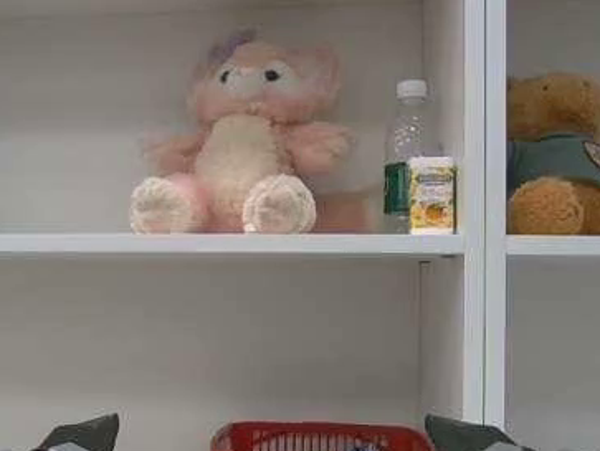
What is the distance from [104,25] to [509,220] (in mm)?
596

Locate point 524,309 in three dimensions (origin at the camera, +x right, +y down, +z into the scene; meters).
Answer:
(0.288, 0.110, 0.852)

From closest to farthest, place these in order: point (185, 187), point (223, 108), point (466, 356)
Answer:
1. point (466, 356)
2. point (185, 187)
3. point (223, 108)

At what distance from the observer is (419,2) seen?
0.885m

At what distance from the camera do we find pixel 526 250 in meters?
0.624

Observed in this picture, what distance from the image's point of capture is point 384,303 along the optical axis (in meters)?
0.853

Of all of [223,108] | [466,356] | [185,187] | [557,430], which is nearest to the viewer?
[466,356]

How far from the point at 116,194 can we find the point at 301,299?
290 millimetres

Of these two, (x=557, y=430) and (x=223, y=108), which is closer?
(x=223, y=108)

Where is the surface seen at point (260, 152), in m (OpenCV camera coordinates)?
(-0.046, -0.082, 0.743)

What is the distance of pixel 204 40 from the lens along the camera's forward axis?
89.1cm

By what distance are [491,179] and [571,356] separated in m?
0.345

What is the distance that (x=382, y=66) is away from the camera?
883mm

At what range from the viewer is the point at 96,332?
85.2 centimetres

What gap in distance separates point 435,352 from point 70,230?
50.7cm

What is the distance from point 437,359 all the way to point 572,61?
435 millimetres

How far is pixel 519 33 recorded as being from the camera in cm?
88.5

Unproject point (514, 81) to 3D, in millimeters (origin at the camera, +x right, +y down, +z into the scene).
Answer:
(261, -174, 831)

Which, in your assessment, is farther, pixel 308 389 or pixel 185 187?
pixel 308 389

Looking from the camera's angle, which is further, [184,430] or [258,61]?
[184,430]

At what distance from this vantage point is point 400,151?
73.1 centimetres

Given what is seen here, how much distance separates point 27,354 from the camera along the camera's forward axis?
33.47 inches

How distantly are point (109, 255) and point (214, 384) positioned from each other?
0.271 meters
